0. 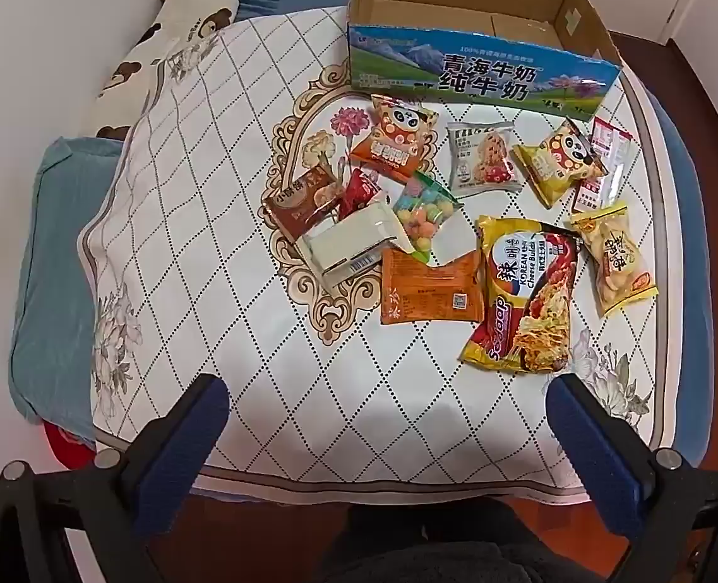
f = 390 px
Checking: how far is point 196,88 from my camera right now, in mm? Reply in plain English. Roughly 526 millimetres.
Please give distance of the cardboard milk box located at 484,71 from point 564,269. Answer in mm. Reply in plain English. Looks like 268 millimetres.
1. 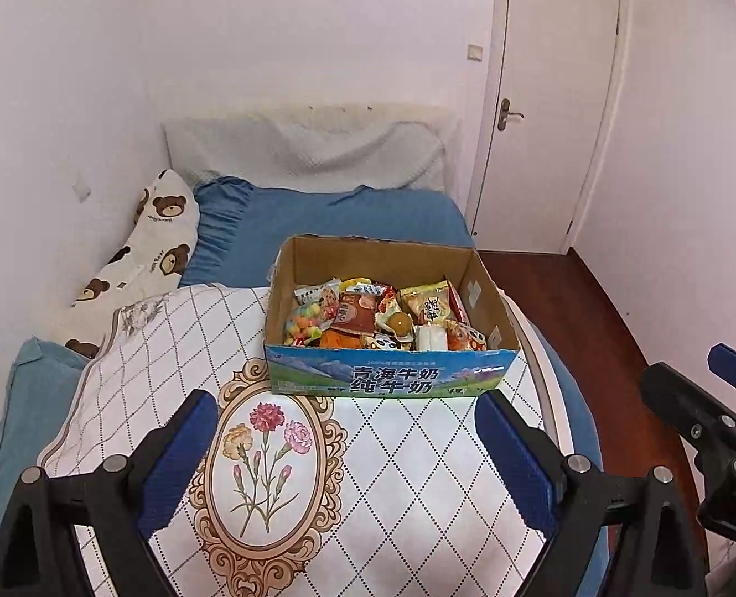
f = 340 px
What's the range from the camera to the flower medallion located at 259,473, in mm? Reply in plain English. About 380 millimetres from the camera.
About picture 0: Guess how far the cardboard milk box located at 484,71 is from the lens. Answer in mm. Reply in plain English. The camera is 423 millimetres from the cardboard milk box located at 484,71.
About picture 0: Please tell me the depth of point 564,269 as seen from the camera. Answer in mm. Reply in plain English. It's roughly 401 millimetres from the lens.
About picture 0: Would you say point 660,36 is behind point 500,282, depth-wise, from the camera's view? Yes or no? yes
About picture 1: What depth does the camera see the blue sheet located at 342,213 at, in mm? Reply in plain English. The camera is 1461 millimetres from the blue sheet located at 342,213.
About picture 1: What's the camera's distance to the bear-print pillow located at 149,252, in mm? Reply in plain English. I'd estimate 1146 millimetres.
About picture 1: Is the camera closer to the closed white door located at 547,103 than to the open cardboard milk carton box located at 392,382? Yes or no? no
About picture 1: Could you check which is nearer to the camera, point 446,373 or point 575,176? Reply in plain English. Point 446,373 is closest.
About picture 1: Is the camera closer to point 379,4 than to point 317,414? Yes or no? no
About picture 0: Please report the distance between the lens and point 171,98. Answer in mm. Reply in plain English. I'd say 536 millimetres.
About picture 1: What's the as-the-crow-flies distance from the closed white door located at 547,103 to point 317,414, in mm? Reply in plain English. Estimated: 1955 millimetres.
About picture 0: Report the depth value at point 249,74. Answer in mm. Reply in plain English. Point 249,74 sits about 514 millimetres away.
